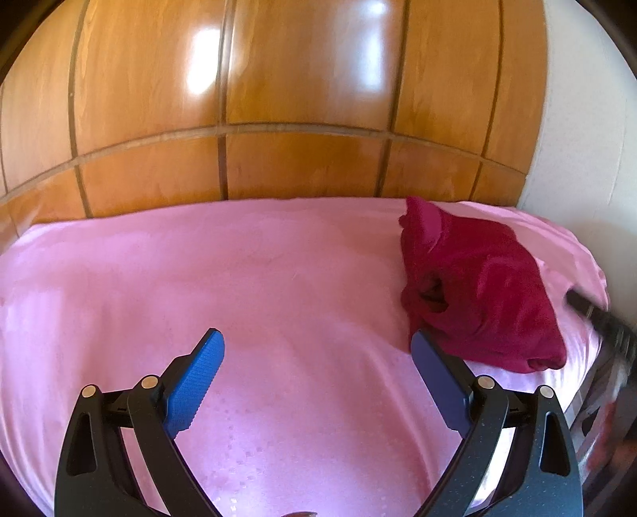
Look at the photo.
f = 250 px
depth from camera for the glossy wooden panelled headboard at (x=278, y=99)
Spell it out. Four hundred eight millimetres.
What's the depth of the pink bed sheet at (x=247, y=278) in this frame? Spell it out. Two hundred seventy-five millimetres.
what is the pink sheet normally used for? it's normally used to cover a mattress so there's a clean, soft surface to lie on.
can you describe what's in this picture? a black gripper with blue pads is held over a shiny pink surface with a crumpled dark red cloth on it, in front of glossy brown panels and a pale wall, with part of another gripper at the right edge.
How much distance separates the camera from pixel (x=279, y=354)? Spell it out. One hundred ninety-six millimetres.
